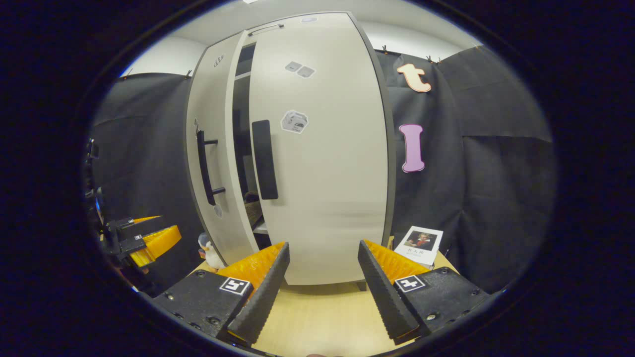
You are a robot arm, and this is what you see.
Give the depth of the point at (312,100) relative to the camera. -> approximately 0.239 m
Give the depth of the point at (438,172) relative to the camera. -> approximately 0.683 m
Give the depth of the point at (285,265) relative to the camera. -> approximately 0.125 m
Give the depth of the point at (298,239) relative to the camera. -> approximately 0.314 m
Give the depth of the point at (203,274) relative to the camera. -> approximately 0.062 m
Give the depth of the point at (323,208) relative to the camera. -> approximately 0.290 m
